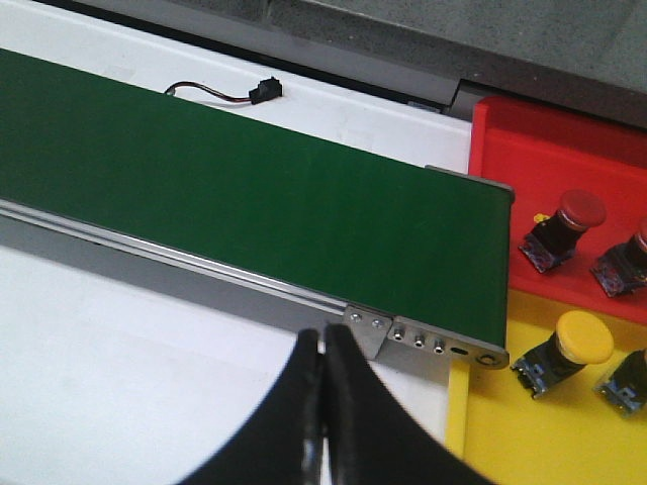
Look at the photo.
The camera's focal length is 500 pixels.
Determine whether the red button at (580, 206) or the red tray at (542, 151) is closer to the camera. Of the red tray at (542, 151) and the red button at (580, 206), the one nearer the lens is the red button.
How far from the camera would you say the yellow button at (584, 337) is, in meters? Relative to the camera, the yellow button at (584, 337) sits at a depth of 0.336 m.
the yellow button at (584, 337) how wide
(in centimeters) The width of the yellow button at (584, 337) is 3.6 cm.
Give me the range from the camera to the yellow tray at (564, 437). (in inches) The range from the camera to the yellow tray at (564, 437) is 14.6 in.
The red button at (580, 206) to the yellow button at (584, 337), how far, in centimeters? The distance of the red button at (580, 206) from the yellow button at (584, 337) is about 12.2 cm.
